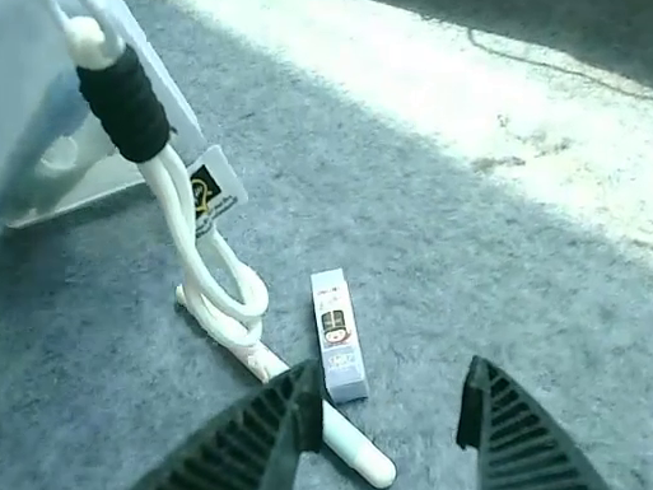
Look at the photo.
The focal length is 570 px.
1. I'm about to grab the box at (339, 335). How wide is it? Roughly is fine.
Roughly 17 millimeters
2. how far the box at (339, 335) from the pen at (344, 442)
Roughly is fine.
Roughly 47 millimeters
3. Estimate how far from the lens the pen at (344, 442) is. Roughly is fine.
Roughly 230 millimeters
